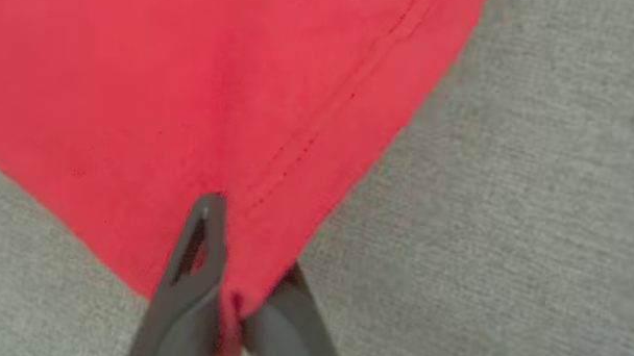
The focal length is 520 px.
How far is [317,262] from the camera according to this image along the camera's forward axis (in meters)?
0.18

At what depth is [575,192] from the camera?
177 mm

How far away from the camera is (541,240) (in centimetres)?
17.5

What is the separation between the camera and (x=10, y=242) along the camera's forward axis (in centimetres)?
19.9

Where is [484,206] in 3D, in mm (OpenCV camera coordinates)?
(52, 9, 179)

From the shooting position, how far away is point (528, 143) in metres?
0.18

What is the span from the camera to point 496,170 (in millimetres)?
180

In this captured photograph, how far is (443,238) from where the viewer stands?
7.02 inches

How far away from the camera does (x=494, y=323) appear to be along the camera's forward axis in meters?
0.17

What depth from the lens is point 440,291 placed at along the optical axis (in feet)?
0.58

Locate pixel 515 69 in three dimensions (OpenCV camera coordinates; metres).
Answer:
(0.065, -0.036, 0.186)

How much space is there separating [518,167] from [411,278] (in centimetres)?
4.9

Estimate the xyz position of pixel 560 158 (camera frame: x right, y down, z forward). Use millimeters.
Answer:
(75, -6, 179)

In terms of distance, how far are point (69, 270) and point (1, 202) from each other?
46 mm
